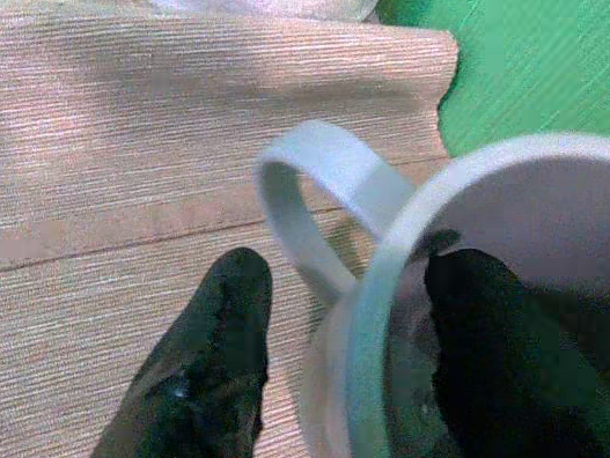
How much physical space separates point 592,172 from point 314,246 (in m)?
0.084

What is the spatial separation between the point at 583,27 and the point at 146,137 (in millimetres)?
146

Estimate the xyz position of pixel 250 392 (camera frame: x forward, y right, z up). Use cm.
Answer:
(7.0, -0.8, -2.5)

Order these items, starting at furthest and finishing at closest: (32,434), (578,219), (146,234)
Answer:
(146,234)
(32,434)
(578,219)

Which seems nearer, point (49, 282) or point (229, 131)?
point (49, 282)

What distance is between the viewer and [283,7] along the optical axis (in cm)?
17.1

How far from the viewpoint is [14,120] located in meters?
0.159

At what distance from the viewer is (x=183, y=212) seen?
0.164m

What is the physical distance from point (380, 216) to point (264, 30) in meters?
0.109

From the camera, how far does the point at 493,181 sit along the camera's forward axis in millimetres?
77

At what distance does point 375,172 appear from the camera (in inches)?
3.40

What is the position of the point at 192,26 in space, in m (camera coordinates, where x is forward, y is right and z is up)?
(0.157, -0.037, 0.067)

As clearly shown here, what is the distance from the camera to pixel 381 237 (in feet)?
0.254

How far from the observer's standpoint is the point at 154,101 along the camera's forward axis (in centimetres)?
16.7

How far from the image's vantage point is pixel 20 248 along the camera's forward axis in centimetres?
14.8

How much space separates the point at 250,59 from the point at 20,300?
0.107m

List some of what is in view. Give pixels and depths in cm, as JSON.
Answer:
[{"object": "pale grey mug", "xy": [550, 194], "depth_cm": 8.4}, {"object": "handle", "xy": [318, 182], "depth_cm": 8.8}]

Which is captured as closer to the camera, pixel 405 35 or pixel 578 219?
pixel 578 219
